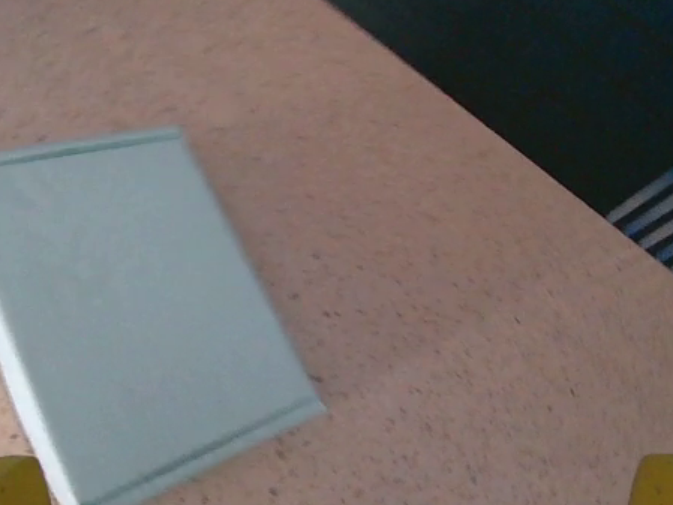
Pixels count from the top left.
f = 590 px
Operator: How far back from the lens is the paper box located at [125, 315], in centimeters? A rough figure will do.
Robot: 23 cm from the camera.
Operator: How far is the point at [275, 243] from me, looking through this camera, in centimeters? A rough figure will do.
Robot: Close to 33 cm.
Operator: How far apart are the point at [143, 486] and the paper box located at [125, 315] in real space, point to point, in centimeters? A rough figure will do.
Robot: Best guess: 7 cm.
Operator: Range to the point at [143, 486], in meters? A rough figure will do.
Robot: 0.20 m or so.
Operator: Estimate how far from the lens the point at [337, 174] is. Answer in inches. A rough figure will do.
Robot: Roughly 15 in.
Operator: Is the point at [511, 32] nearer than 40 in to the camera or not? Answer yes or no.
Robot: Yes
